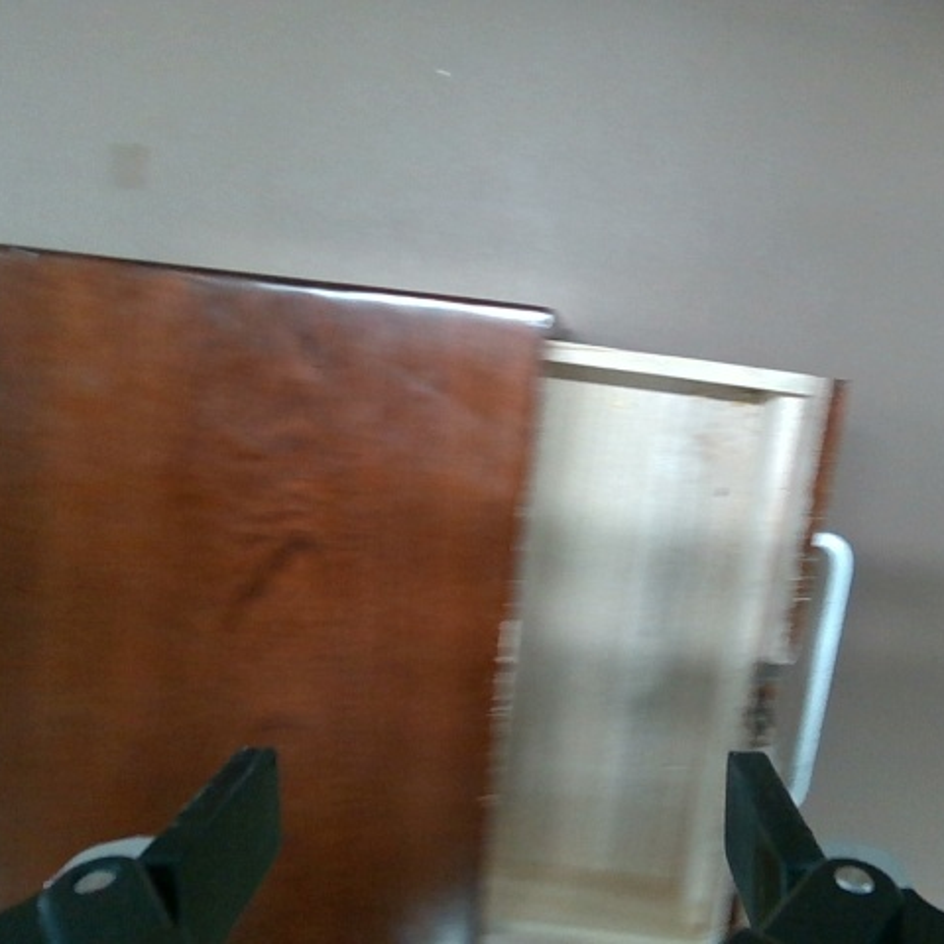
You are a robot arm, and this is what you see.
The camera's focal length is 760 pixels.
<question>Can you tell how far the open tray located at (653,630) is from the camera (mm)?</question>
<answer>Roughly 439 mm.</answer>
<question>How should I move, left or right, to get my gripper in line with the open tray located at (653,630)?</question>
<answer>From what I can see, right.</answer>
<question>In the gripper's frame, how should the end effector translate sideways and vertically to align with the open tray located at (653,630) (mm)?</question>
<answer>Move the gripper 69 mm right and 48 mm down.</answer>
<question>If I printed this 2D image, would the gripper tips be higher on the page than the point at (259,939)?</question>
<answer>Yes.</answer>
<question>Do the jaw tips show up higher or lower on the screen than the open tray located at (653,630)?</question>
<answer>In the picture, the jaw tips appear lower than the open tray located at (653,630).</answer>
